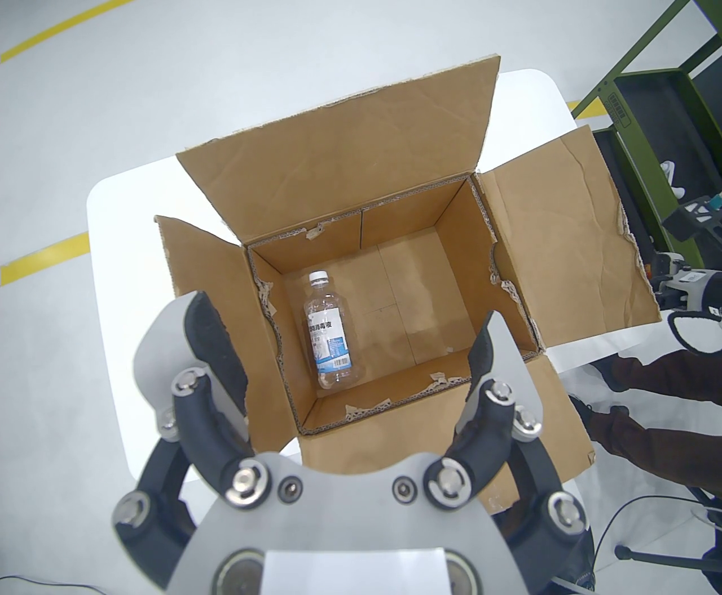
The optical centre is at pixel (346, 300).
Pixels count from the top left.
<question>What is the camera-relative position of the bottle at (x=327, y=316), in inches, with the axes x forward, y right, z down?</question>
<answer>[15.8, -1.4, 1.0]</answer>
